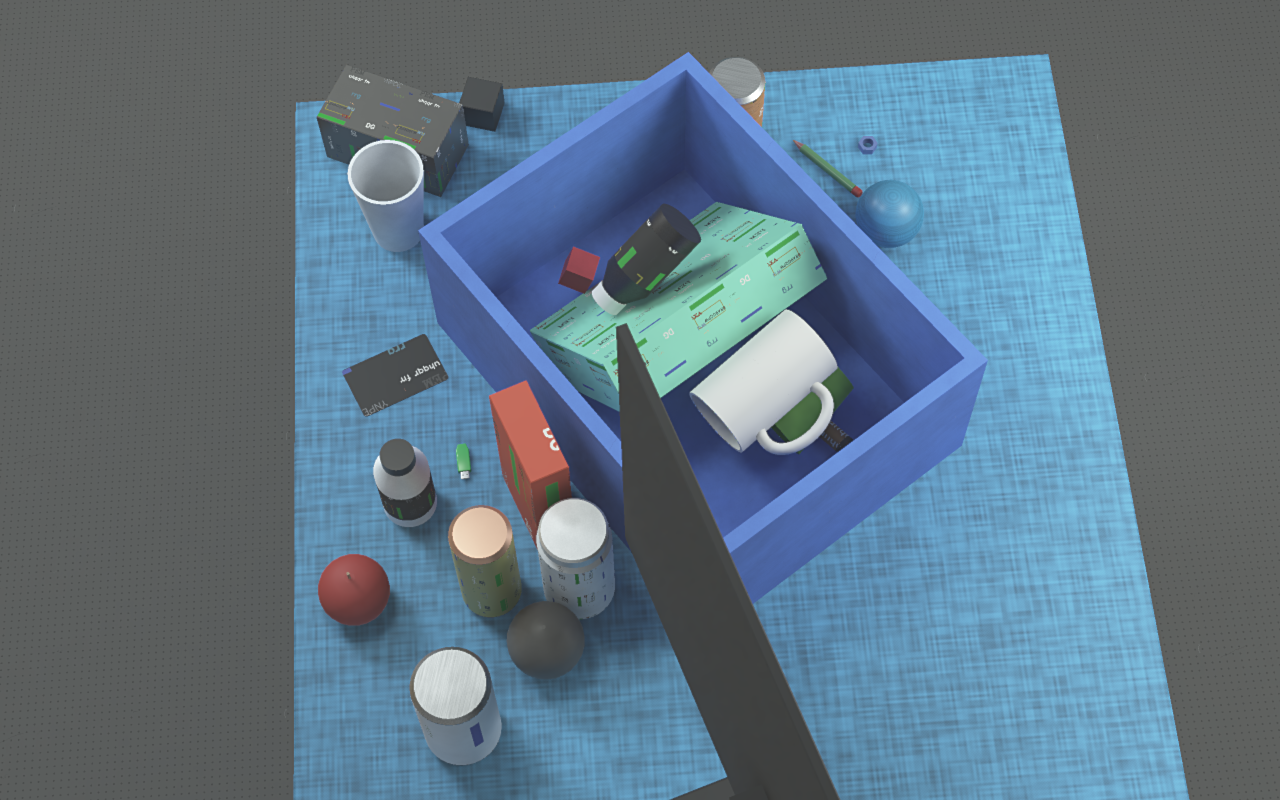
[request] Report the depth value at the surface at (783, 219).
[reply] Roughly 189 centimetres from the viewpoint.
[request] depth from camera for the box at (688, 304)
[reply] 179 centimetres from the camera.
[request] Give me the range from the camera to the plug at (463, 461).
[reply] That's 189 centimetres.
